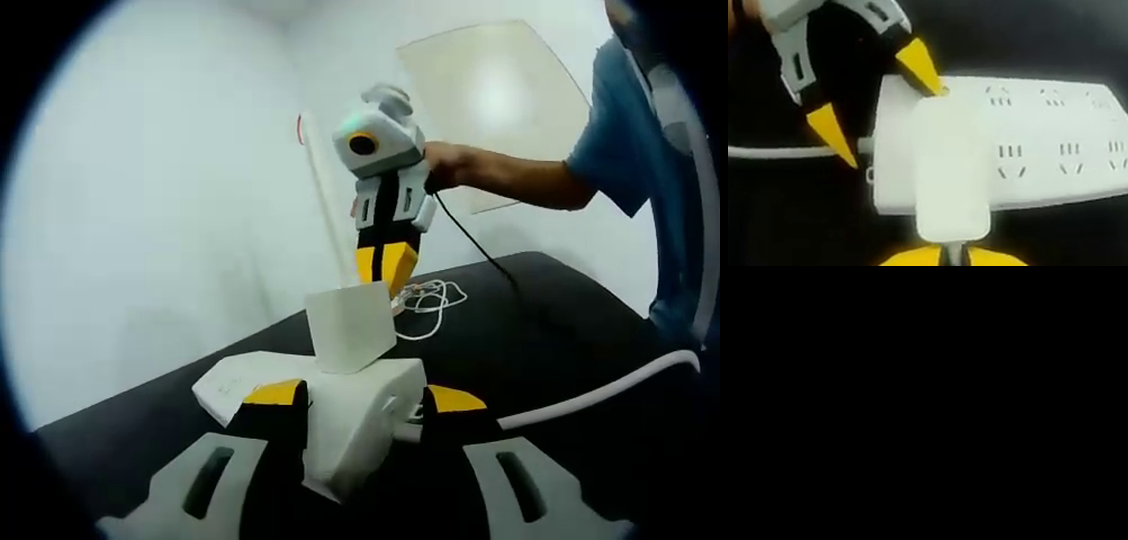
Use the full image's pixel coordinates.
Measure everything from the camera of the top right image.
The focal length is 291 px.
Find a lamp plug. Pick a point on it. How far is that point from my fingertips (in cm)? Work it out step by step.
Where the fingertips would meet: pixel (979, 234), depth: about 12.8 cm
Lamp plug: pixel (953, 172), depth: about 12.9 cm
Ahead = object depth - fingertip depth = 12.9 - 12.8 = 0.1 cm
Right of the fingertips: about -1.2 cm
Down from the fingertips: about -3.0 cm
Total distance = sqrt(ahead^2 + right^2 + down^2) = sqrt(0.1^2 + (-1.2)^2 + (-3.0)^2) = 3.2 cm
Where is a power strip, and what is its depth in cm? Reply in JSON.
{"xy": [1041, 142], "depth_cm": 19.3}
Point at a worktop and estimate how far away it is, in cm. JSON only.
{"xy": [1117, 32], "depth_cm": 35.0}
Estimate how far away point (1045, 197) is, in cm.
18.3
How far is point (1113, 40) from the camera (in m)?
0.336
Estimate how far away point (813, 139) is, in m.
0.202
